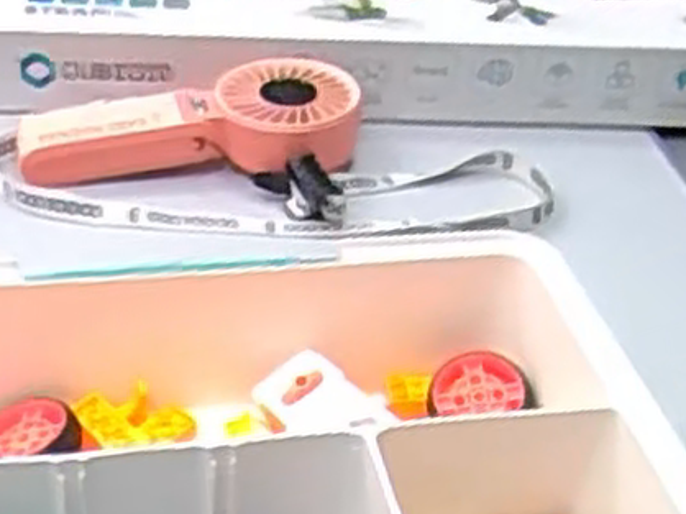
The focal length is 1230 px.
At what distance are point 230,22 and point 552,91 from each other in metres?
0.194

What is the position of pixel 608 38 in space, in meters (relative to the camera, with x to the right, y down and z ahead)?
(0.156, -0.128, 0.736)

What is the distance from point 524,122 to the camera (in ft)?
2.448

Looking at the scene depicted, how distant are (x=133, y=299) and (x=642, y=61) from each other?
1.259ft

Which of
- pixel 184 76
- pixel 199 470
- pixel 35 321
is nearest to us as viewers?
pixel 199 470

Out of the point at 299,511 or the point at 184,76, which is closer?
the point at 299,511

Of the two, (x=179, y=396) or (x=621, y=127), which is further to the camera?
(x=621, y=127)

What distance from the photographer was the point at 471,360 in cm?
50.1

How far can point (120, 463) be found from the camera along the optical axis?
0.394 meters

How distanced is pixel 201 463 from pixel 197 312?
100 mm

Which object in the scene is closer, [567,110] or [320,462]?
[320,462]

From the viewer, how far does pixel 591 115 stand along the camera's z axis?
2.458 ft

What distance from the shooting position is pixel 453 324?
1.687 ft

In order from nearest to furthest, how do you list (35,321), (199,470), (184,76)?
(199,470), (35,321), (184,76)

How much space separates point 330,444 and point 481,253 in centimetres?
12.9

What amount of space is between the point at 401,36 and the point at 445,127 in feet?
0.198

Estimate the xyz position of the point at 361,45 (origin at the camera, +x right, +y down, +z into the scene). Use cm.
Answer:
(1.1, -12.3, 72.0)

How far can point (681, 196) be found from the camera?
71.0 centimetres

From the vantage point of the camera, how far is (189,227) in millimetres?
640

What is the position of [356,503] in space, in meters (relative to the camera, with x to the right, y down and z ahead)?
(0.005, 0.086, 0.427)

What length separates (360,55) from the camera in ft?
2.347

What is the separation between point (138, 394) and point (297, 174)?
0.645 ft

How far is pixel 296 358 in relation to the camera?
0.495 metres
